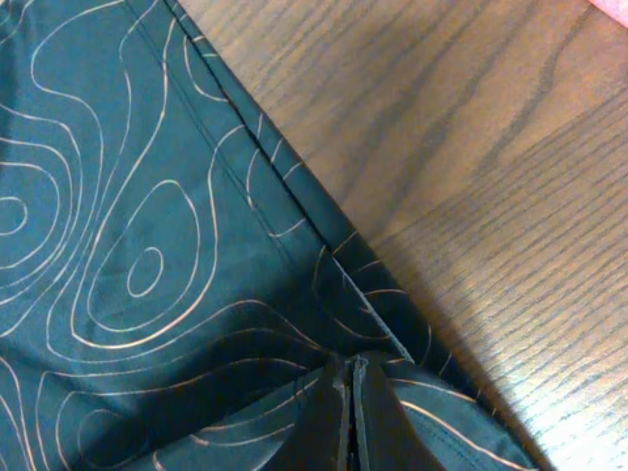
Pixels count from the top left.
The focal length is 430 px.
The z-distance from the camera to the surface at (540,344) is 15.7cm.
Along the camera's viewing axis, the surface at (263,191) is 19.5cm out.
The surface at (555,62) is at a depth of 15.9cm.
The depth of the surface at (575,196) is 15.5cm.
Of the two, the surface at (450,314) and the surface at (289,50), the farther is the surface at (289,50).
Looking through the camera, the surface at (35,318) is about 23.1cm away.
